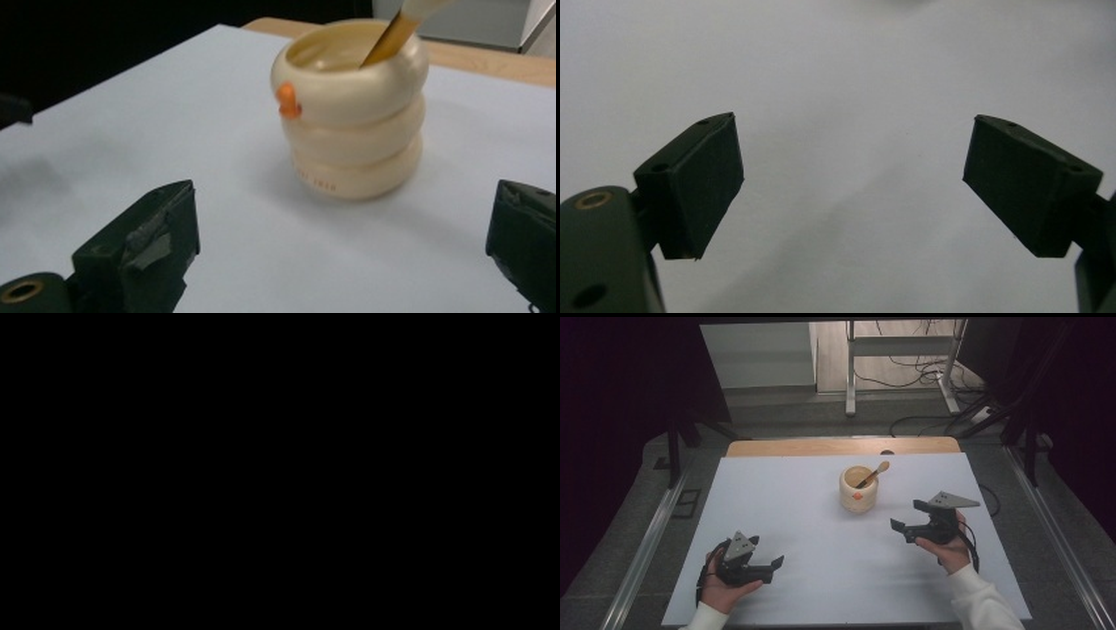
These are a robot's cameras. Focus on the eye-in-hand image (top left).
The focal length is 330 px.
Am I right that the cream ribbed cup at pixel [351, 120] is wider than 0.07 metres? yep
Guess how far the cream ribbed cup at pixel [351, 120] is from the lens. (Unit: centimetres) 19.3 centimetres, roughly.
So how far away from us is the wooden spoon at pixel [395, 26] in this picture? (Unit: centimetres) I'd estimate 17.2 centimetres.
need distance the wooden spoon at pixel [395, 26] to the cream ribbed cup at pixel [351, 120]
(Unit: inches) It's about 2.1 inches.
